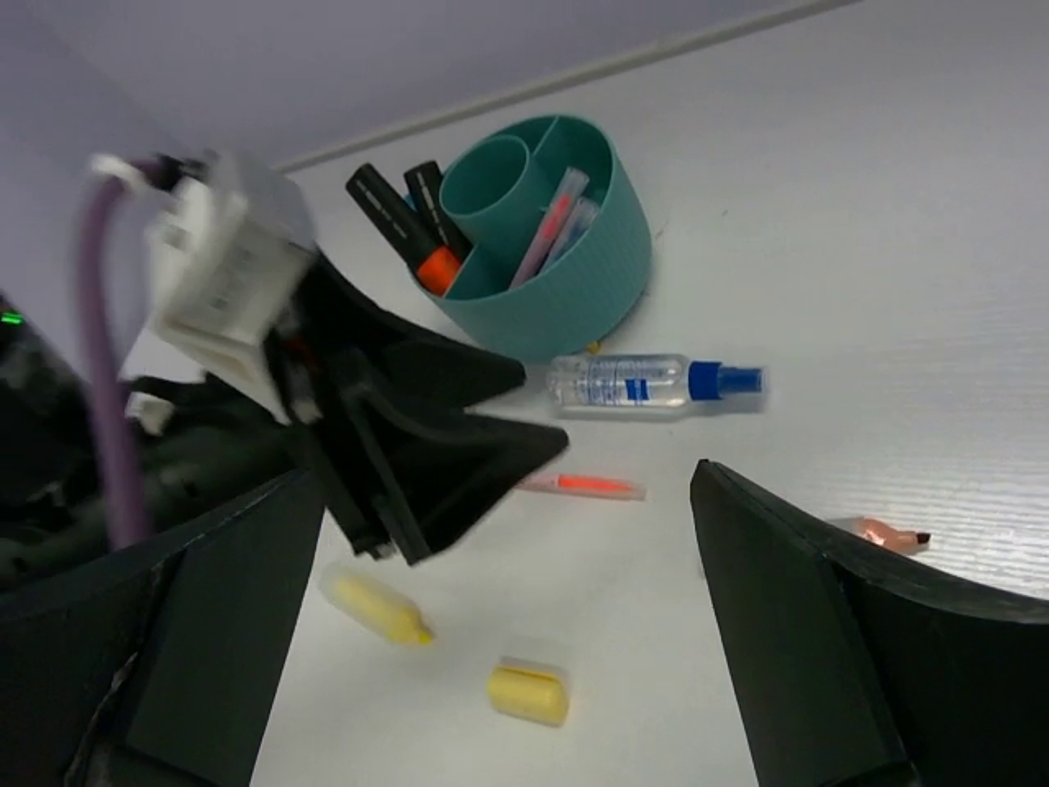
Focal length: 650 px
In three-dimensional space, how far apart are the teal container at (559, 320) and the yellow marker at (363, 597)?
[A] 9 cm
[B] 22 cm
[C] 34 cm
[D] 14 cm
B

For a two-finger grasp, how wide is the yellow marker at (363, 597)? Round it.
3 cm.

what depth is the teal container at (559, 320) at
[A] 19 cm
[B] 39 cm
B

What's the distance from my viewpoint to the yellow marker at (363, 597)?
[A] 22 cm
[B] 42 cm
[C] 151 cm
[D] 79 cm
B

